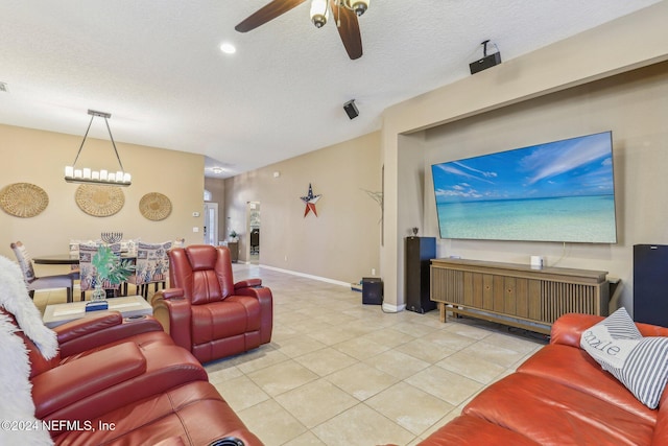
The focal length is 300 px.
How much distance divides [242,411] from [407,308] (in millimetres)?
2967

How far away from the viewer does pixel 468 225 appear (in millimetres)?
3984

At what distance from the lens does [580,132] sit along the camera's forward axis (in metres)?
3.23

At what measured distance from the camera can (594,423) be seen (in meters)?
1.18

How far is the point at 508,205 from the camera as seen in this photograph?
3623 millimetres

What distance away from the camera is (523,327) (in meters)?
3.27

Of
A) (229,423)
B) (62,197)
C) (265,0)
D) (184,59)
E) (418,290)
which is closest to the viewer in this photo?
(229,423)

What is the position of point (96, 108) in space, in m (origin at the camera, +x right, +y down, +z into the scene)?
(-3.56, -1.72, 4.54)

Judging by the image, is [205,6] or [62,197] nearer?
[205,6]

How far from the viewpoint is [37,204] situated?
549 centimetres

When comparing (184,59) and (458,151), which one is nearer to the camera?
(184,59)

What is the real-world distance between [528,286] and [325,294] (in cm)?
329

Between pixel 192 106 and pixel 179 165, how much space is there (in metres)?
3.03

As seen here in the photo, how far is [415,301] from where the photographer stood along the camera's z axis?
432cm

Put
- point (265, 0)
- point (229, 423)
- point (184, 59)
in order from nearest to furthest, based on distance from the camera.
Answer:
point (229, 423) → point (265, 0) → point (184, 59)

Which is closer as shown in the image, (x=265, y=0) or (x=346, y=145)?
(x=265, y=0)

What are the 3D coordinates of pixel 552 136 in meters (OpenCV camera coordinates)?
(2.47, -0.98, 3.42)

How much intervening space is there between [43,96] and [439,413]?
592 centimetres

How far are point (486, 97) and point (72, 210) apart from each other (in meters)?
7.27

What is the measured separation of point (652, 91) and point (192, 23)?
425 cm

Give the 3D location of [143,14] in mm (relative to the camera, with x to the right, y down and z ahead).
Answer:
(-1589, -1741, 2525)

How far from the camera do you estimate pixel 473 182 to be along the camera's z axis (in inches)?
152

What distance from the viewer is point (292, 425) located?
6.23 feet
